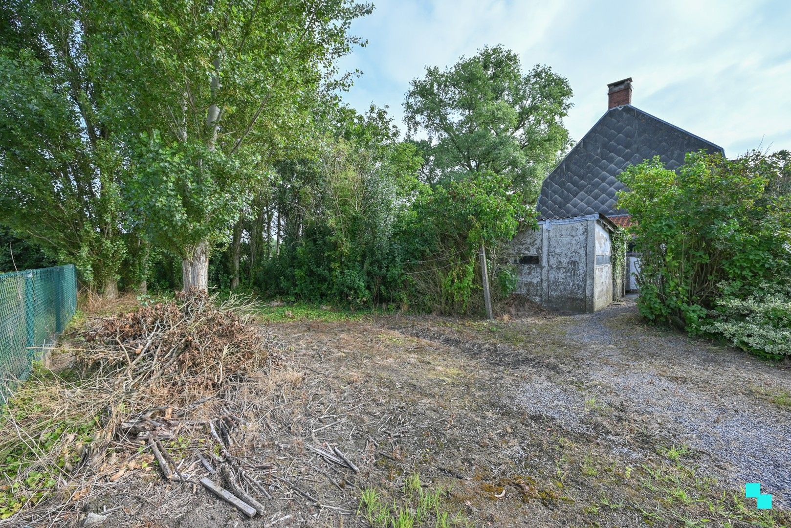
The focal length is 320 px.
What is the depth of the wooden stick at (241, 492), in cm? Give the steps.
Endpoints: (220, 465), (261, 515)
Real size ≈ 40.3 cm
Apparent size = √((261 - 220)² + (515 - 465)²) = 65 px
Distance from the camera = focal length × real size / apparent size = 320 × 40.3 / 65 = 198.4 cm
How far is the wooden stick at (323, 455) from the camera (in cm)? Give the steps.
Endpoints: (305, 444), (346, 465)
Real size ≈ 34.3 cm
Apparent size = √((346 - 305)² + (465 - 444)²) = 46 px
Distance from the camera = focal length × real size / apparent size = 320 × 34.3 / 46 = 238.6 cm
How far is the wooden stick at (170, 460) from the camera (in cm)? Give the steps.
Endpoints: (155, 439), (183, 480)
Real size ≈ 35.3 cm
Apparent size = √((183 - 155)² + (480 - 439)²) = 50 px
Distance from the camera = focal length × real size / apparent size = 320 × 35.3 / 50 = 225.9 cm
